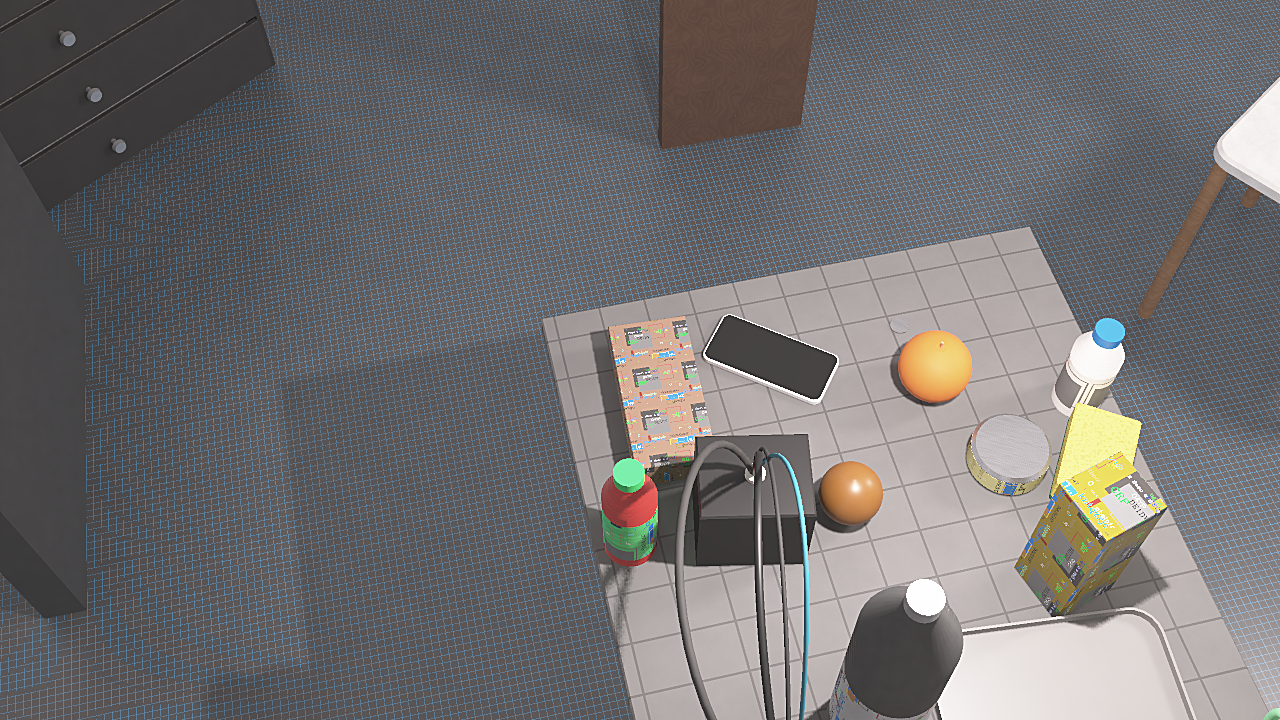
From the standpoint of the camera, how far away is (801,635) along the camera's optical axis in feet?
4.461

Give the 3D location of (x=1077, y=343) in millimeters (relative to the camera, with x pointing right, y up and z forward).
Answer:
(462, 17, 1432)

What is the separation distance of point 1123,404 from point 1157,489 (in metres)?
1.098

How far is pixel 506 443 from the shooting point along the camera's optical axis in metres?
2.452

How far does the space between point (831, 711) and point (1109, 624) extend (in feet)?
1.034

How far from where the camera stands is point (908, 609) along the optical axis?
3.447 ft

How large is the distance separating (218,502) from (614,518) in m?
1.294

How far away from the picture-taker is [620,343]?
1.505m

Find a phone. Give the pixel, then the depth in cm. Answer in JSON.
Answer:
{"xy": [771, 359], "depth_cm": 153.0}

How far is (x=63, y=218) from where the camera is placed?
274.1 cm

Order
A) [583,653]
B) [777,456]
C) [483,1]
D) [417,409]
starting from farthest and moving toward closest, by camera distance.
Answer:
[483,1] > [417,409] > [583,653] > [777,456]

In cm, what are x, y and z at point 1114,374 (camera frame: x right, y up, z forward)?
(50.0, -1.5, 142.8)

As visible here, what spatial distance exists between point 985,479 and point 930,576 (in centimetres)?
12.4

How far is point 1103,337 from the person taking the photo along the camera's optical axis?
1393 millimetres

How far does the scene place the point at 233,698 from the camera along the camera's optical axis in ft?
7.202

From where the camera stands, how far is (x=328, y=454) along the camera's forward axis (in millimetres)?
2441

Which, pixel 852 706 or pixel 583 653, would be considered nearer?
pixel 852 706

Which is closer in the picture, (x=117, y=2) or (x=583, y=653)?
(x=583, y=653)

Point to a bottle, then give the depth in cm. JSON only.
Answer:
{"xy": [1090, 367], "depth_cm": 141.8}
